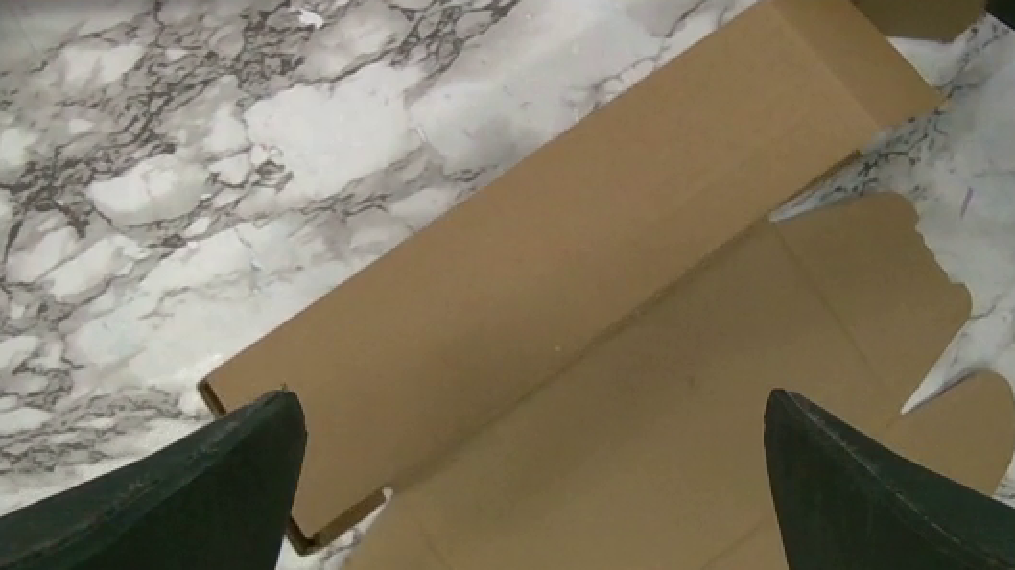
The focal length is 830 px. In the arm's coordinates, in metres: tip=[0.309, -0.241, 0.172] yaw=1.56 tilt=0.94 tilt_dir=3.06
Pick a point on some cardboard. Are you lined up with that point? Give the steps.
Cardboard: at (532, 371)
Where the gripper would land if it went straight down: (517, 395)
Error right in the picture ≈ 0.004 m
Error up in the picture ≈ 0.006 m
Picture right, in the arm's axes = (cos(yaw), sin(yaw)) = (cos(1.56), sin(1.56)) = (0.011, 1.000)
Picture up, in the arm's axes = (-sin(yaw), cos(yaw)) = (-1.000, 0.011)
Move = error right · picture right + error up · picture up = 0.004 · (0.011, 1.000) + 0.006 · (-1.000, 0.011) = (-0.006, 0.004) m
Goal = tip + move = (0.309, -0.241) + (-0.006, 0.004) = (0.303, -0.237) m
Length of the move = √((-0.006)² + 0.004²) = 0.007 m
Lined up (within 0.02 m)? 0.007 < 0.02, so yes
